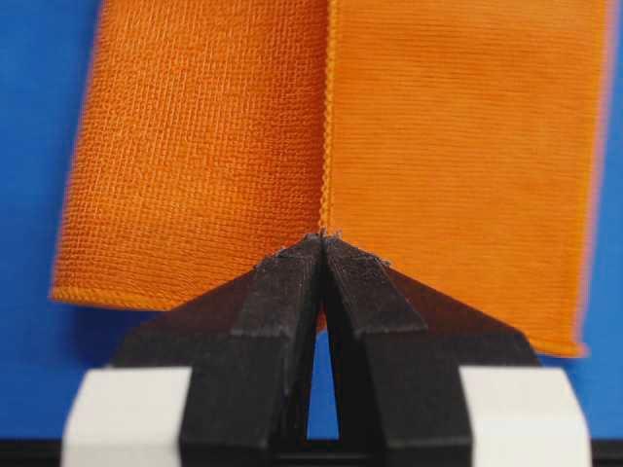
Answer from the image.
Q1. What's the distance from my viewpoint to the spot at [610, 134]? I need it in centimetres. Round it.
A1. 22 centimetres.

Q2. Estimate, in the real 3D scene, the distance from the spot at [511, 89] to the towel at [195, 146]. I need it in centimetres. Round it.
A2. 11 centimetres.

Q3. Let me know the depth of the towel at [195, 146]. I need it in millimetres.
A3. 195 millimetres.

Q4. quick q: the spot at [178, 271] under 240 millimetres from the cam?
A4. Yep.

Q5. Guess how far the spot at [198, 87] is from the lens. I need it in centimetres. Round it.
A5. 20 centimetres.

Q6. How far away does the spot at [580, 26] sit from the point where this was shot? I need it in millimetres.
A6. 217 millimetres.

